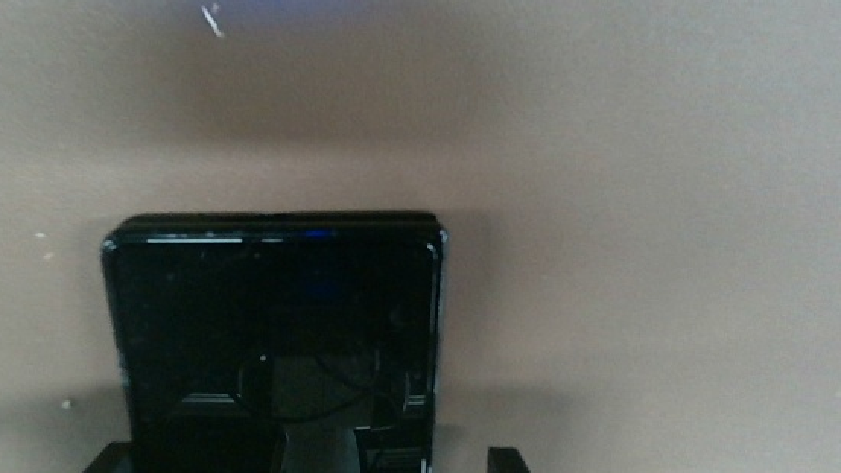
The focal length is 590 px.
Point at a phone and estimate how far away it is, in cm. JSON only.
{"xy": [279, 335], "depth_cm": 12.6}
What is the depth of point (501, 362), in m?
0.144
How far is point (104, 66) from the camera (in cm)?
11.3
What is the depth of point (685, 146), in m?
0.124
